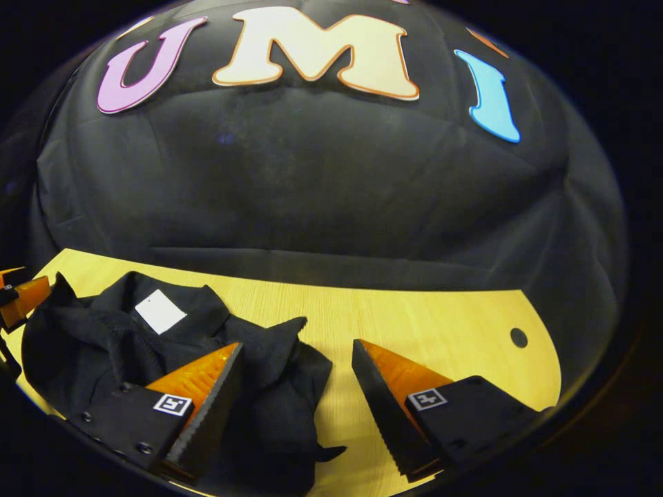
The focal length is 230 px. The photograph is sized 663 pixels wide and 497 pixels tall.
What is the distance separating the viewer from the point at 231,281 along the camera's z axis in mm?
287

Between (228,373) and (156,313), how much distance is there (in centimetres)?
17.8

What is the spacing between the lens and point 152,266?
27.8cm

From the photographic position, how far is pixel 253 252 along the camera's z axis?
17.67 inches

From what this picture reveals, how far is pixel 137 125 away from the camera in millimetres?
262

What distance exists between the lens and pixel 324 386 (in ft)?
0.552

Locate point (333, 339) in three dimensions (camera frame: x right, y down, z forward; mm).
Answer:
(5, 107, 222)

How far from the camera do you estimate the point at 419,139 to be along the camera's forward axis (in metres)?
0.355

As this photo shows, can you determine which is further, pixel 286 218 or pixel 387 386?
pixel 286 218

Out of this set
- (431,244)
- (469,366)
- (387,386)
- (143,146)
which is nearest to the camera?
(387,386)

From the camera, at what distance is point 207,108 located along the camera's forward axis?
0.938ft

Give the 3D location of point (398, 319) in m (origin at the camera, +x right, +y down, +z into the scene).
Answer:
(0.086, 0.096, 0.262)

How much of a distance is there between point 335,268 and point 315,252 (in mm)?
62

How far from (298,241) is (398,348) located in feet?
0.988

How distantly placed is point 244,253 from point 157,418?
0.431 metres

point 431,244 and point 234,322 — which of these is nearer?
point 234,322

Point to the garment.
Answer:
(91, 338)

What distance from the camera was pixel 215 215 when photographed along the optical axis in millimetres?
395

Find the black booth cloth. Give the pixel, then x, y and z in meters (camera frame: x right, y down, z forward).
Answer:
(298, 193), at (-0.055, -0.113, 0.396)
